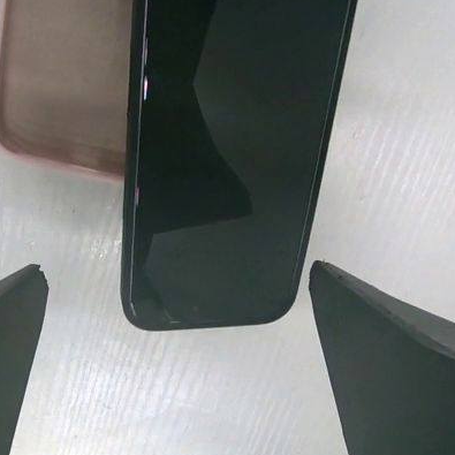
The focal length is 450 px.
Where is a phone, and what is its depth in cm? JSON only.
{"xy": [243, 19], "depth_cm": 14.8}
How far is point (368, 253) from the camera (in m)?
0.198
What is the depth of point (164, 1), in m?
0.142
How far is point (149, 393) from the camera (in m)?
0.221
